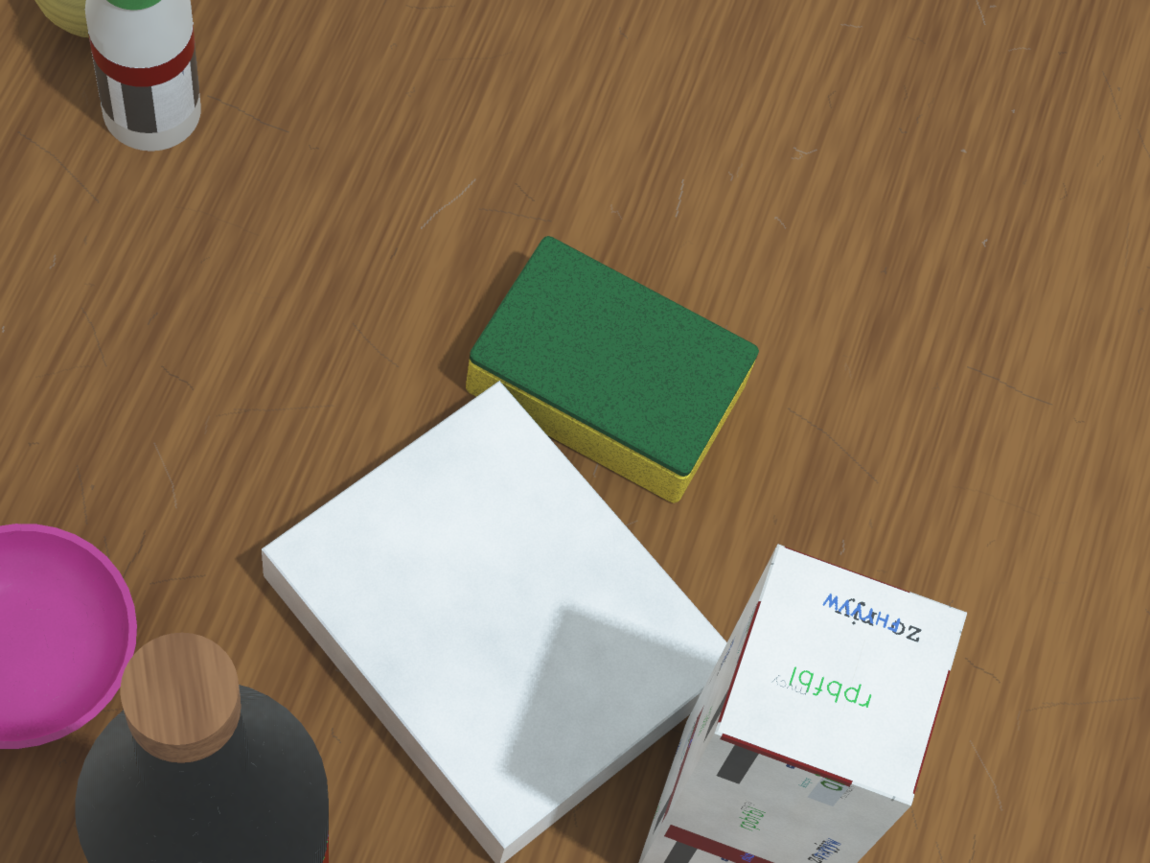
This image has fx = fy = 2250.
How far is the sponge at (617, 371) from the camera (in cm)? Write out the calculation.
Actual size ≈ 10.4 cm
Edges: (498, 307), (721, 427)
Size in the image = √((721 − 498)² + (427 − 307)²) = 253 px
Distance from the camera = focal length × actual size / size in the image = 2250 × 10.4 / 253 = 92.5 cm
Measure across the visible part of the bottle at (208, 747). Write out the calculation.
Actual size ≈ 6.7 cm
Edges: (91, 747), (316, 747)
Size in the image = 316 − 91 = 225 px
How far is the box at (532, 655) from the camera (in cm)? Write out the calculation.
Actual size ≈ 15.3 cm
Edges: (379, 466), (622, 766)
Size in the image = √((622 − 379)² + (766 − 466)²) = 386 px
Distance from the camera = focal length × actual size / size in the image = 2250 × 15.3 / 386 = 89.2 cm
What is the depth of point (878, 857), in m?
0.89
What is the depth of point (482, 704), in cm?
86.2
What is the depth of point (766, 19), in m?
1.04
